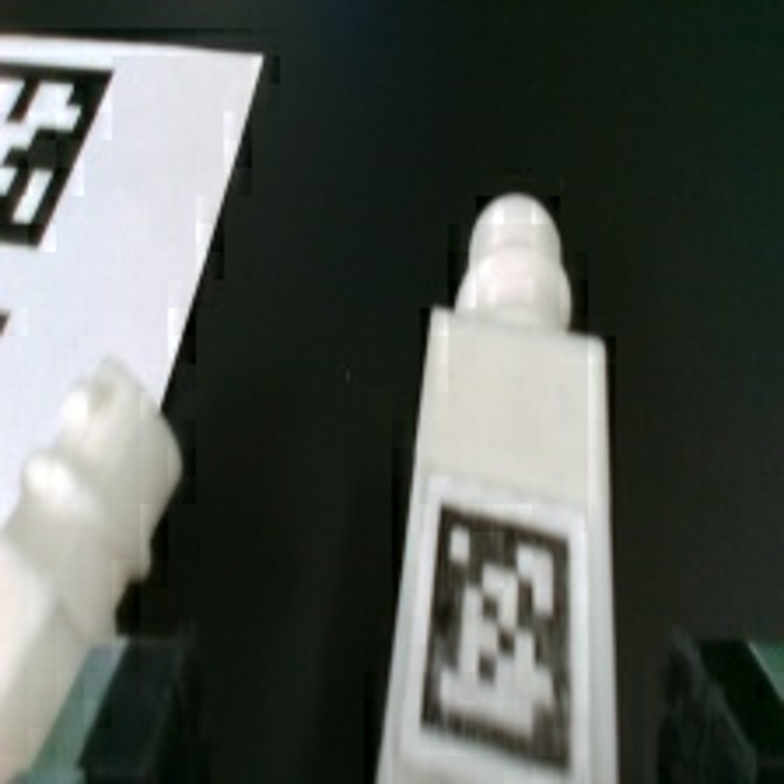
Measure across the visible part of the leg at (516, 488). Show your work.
Physical span: about 3.0 cm
Edges: (414, 488), (607, 488)
Apparent span = 607 - 414 = 193 px
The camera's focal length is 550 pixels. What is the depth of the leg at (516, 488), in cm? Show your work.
Depth = focal length * physical span / apparent span = 550 * 3.0 / 193 = 8.5 cm
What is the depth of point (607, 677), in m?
0.074
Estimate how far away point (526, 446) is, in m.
0.088
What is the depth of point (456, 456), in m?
0.088
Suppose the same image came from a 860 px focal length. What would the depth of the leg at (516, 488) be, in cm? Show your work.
Depth = focal length * physical span / apparent span = 860 * 3.0 / 193 = 13.4 cm
